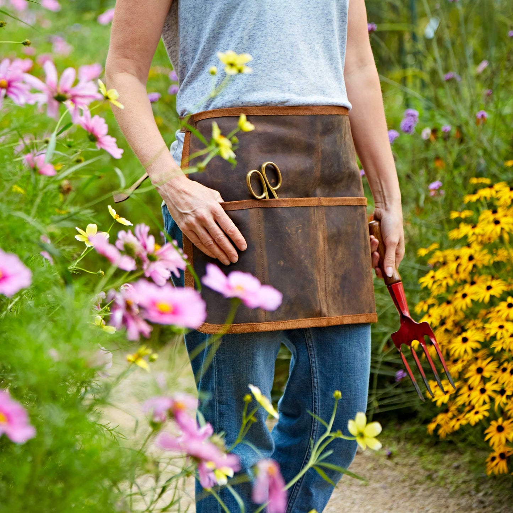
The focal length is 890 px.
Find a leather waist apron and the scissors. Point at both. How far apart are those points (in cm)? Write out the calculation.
Leather waist apron: pixel (293, 220), depth ≈ 130.0 cm
Scissors: pixel (264, 181), depth ≈ 127.8 cm
Gap across the image ≈ 7.0 cm
Depth gap = 130.0 - 127.8 = 2.2 cm
Distance = sqrt(gap across the image^2 + depth gap^2) = sqrt(7.0^2 + 2.2^2) = 7.3 cm
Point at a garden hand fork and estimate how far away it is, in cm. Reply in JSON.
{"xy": [409, 323], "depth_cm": 148.2}
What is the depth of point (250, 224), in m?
1.279
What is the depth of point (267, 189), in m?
1.285
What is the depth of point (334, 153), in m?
1.340
